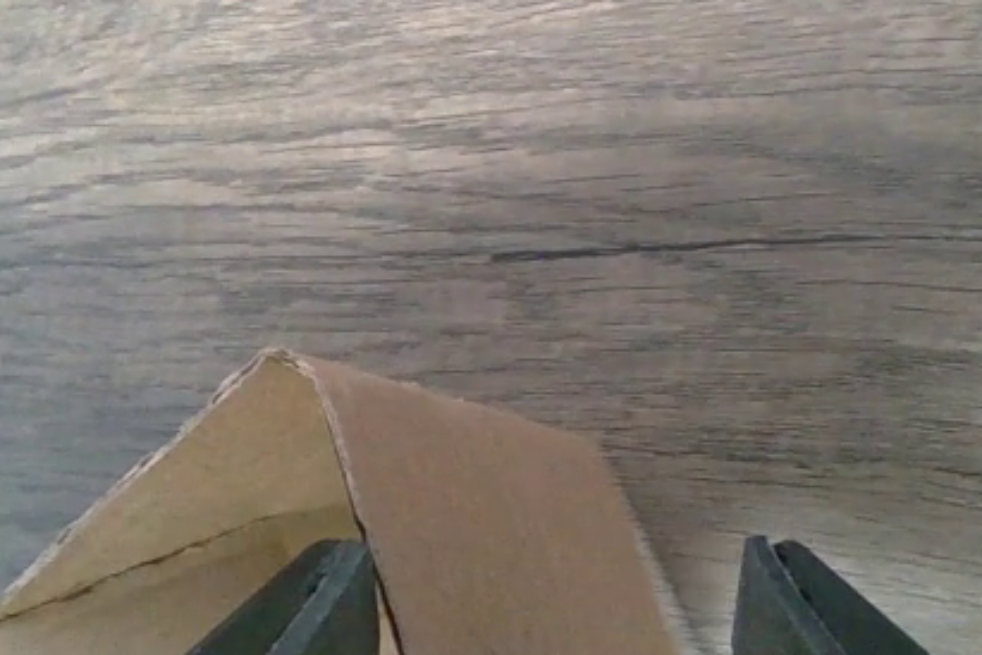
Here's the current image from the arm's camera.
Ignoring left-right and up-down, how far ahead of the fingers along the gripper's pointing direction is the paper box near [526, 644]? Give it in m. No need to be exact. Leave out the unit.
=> 0.01
